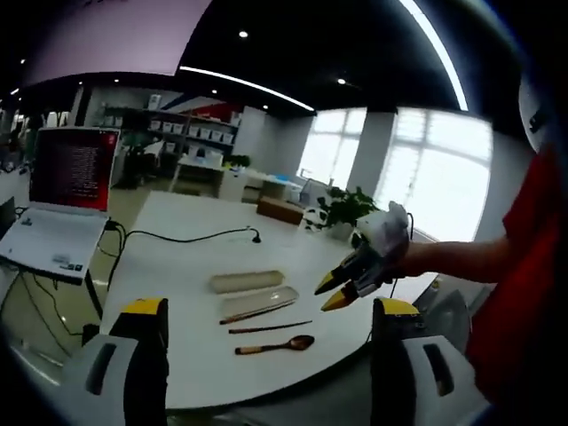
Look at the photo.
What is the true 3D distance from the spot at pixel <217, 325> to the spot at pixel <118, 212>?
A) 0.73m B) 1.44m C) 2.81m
C
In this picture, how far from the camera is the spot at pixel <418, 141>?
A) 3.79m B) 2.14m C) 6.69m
B
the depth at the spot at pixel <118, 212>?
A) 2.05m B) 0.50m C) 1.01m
A
